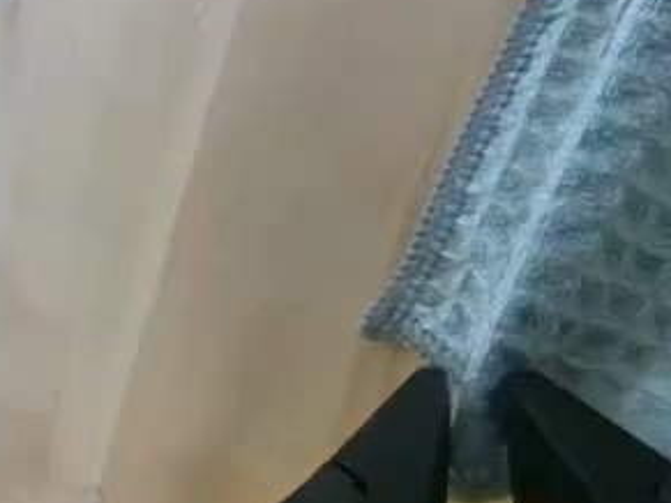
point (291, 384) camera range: 0.141m.
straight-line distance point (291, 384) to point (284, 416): 0.007m.
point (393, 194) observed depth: 0.131m.
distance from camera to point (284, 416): 0.142m.
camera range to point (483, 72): 0.123m.
